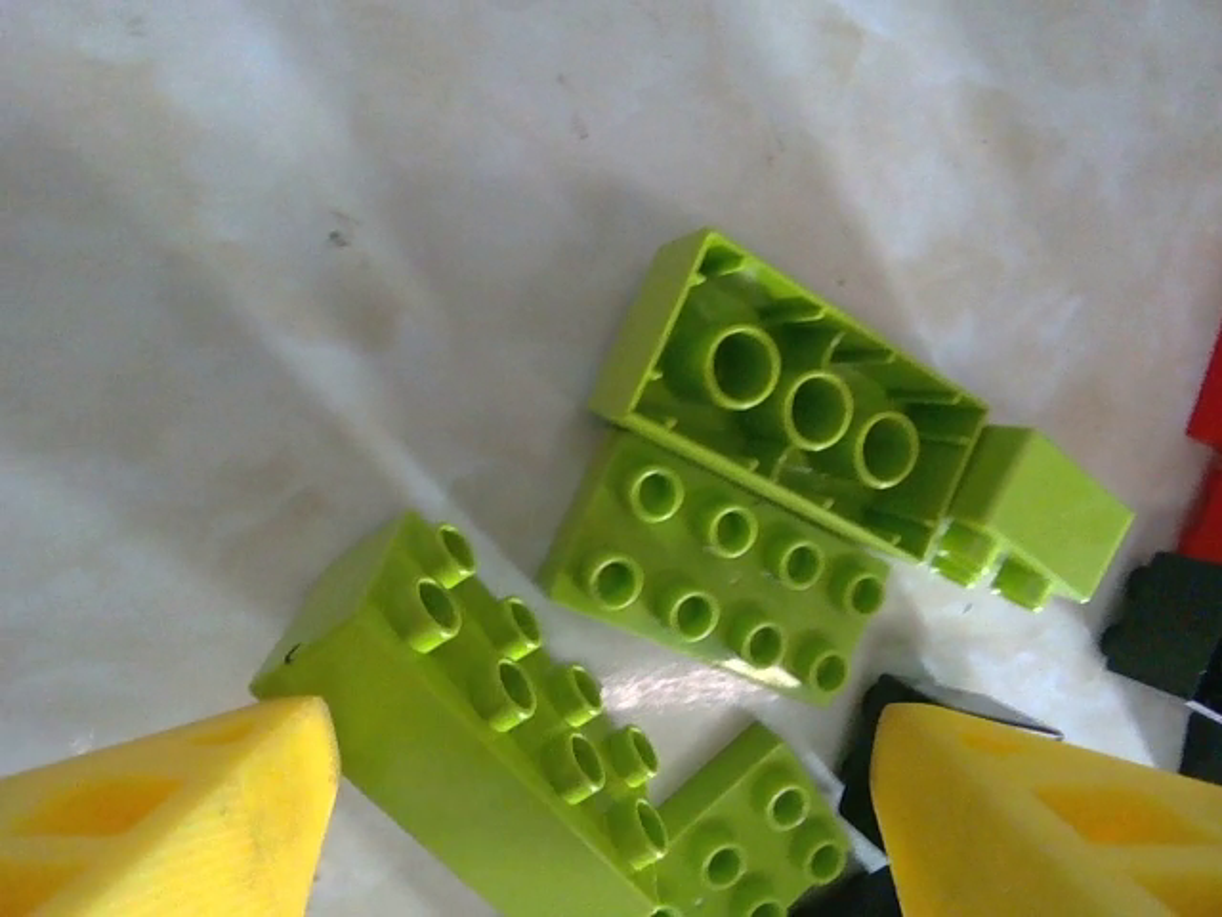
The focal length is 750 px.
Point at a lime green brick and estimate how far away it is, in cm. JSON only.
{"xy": [482, 744], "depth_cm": 9.7}
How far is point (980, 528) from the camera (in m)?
0.13
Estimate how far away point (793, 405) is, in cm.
12.9
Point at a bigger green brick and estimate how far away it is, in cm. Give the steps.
Location: (739, 371)
Opposite edges: (631, 310), (960, 475)
Apparent size = sqrt((960 - 631)**2 + (475 - 310)**2) = 368 px
Physical size ~ 6.5 cm
Distance = focal length * physical size / apparent size = 750 * 6.5 / 368 = 13.2 cm
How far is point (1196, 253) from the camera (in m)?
0.18
